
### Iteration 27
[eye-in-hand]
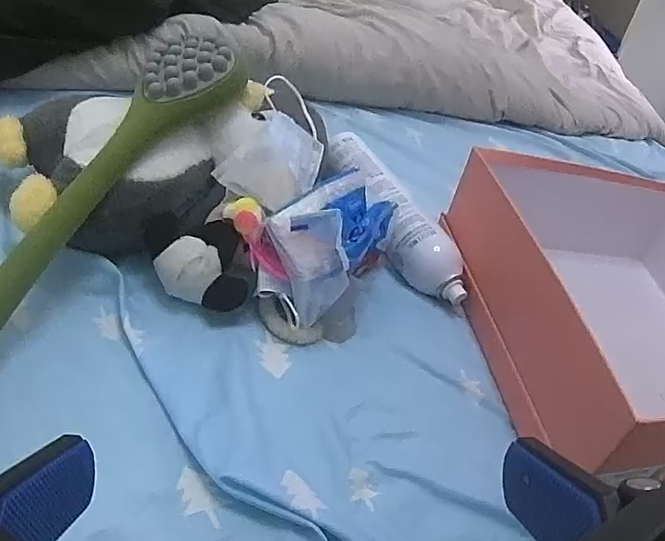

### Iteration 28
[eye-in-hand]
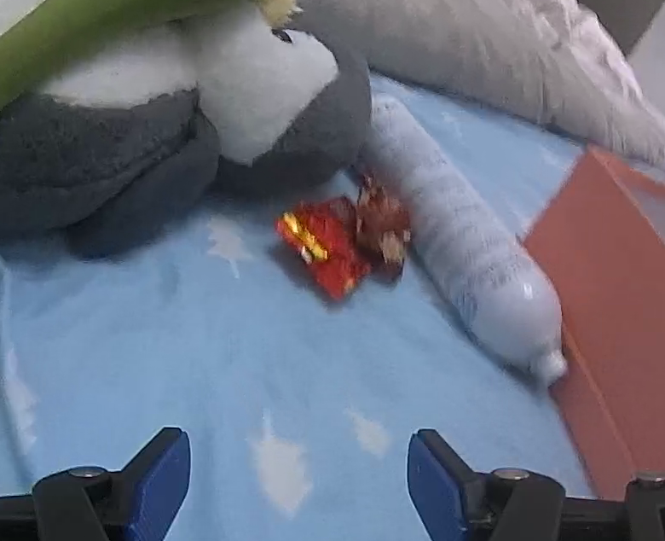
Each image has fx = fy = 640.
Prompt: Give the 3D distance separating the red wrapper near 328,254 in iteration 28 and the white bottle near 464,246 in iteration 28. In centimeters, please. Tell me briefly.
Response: Best guess: 9.2 cm.

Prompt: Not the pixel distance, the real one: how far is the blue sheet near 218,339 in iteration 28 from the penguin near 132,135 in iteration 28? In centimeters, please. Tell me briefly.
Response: Straight line: 10.3 cm.

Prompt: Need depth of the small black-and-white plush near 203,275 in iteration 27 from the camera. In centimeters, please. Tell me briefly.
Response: 51.0 cm, roughly.

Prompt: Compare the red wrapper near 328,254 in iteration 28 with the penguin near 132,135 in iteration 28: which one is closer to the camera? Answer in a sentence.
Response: The closer one is the penguin.

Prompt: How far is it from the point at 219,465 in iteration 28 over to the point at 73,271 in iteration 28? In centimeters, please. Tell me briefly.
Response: Close to 11.5 cm.

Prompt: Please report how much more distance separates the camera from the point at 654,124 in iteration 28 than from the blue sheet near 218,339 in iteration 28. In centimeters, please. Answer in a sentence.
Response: The gap is 65.0 cm.

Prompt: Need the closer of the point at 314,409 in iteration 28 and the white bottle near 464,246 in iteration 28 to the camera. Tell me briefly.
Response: Going with the point at 314,409 in iteration 28.

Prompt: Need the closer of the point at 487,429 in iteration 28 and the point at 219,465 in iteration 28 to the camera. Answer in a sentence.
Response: The nearer one is the point at 219,465 in iteration 28.

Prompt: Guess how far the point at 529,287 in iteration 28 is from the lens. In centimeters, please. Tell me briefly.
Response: 37.0 cm or so.

